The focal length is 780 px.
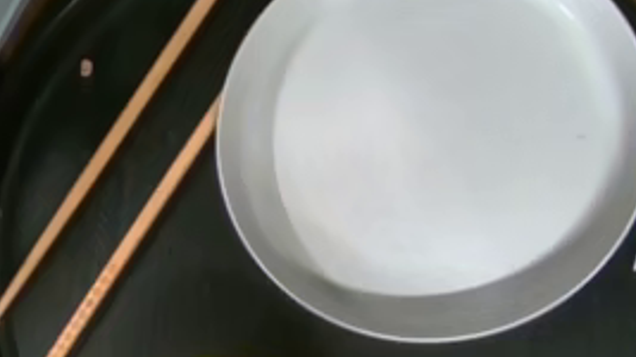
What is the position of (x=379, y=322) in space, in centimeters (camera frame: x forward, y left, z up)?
(36.5, -2.7, -6.7)

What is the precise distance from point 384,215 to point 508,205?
0.180ft

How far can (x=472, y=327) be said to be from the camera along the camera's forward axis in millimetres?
357

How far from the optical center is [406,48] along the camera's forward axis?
38.9 cm

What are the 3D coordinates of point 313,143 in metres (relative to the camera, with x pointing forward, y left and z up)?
(0.388, 0.004, 0.017)

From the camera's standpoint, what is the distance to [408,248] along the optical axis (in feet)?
1.237

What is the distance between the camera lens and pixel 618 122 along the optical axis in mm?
372

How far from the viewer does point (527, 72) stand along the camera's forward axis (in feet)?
1.251

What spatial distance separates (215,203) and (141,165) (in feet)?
0.147

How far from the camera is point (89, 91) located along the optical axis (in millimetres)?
405

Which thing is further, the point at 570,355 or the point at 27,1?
the point at 27,1

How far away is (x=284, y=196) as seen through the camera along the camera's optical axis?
1.268 ft

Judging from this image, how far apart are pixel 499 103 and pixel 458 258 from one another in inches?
2.89

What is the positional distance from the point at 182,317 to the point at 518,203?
0.551ft

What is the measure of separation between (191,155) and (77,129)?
0.067 metres

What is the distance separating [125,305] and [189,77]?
123 mm

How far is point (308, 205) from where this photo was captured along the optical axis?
385 mm

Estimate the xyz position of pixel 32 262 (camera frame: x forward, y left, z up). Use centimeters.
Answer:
(39.3, 15.2, -4.5)

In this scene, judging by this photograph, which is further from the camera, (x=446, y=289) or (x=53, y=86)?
(x=53, y=86)

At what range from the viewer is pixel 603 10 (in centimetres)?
36.5
